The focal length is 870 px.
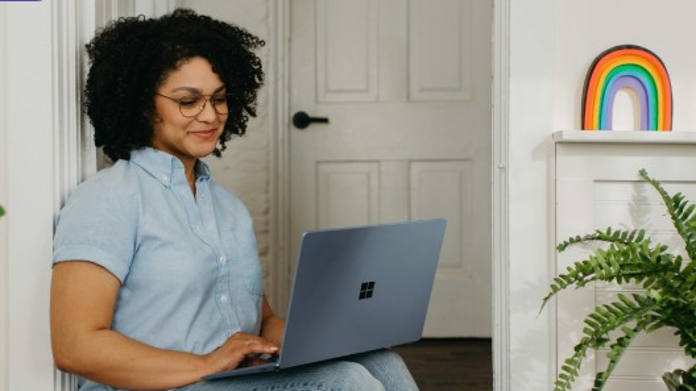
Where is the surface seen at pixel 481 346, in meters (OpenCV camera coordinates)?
(0.54, 0.61, 3.48)

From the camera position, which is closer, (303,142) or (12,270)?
(12,270)

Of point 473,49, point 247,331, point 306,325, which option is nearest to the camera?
point 306,325

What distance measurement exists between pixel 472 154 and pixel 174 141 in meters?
2.03

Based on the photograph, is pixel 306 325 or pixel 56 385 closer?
pixel 306 325

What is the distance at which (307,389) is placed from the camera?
4.80 feet

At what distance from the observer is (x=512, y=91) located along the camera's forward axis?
1.74 m

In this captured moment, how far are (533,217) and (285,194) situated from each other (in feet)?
6.18

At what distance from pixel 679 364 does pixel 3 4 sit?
1.53 metres

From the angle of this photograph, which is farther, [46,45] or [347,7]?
[347,7]

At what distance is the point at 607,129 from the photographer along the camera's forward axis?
1.72m

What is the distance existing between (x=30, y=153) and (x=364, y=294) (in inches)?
29.7

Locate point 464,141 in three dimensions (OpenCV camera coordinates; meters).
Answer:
(0.48, -0.22, 3.54)

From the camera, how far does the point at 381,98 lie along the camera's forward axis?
3541 mm

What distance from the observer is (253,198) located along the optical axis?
346 cm

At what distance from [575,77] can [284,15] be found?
1.94m

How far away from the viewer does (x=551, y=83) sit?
174cm

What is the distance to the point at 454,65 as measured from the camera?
3.53 metres

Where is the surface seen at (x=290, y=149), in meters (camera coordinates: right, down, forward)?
(-0.23, -0.19, 3.57)

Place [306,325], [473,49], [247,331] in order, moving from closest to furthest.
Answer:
1. [306,325]
2. [247,331]
3. [473,49]

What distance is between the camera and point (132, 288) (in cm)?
159

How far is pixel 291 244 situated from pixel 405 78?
823 mm

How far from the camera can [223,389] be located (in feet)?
4.92
